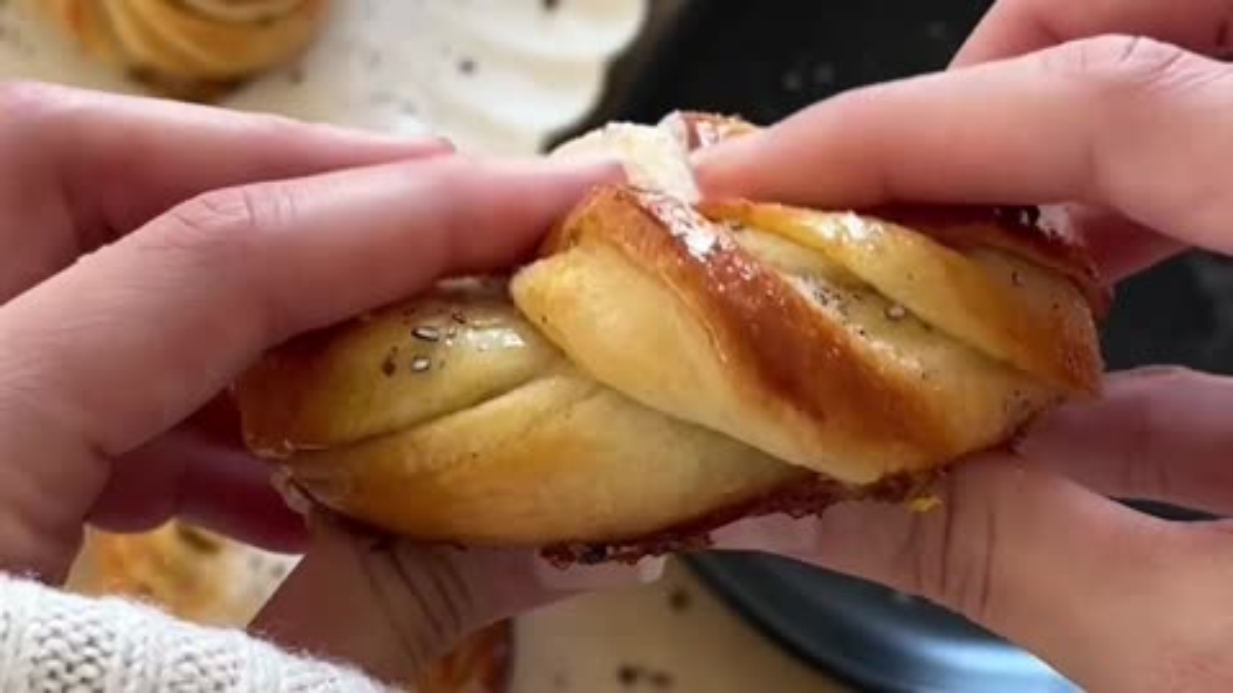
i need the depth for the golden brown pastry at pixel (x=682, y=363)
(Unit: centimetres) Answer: 33.5 centimetres
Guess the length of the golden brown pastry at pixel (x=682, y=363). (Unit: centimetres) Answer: 9.5 centimetres
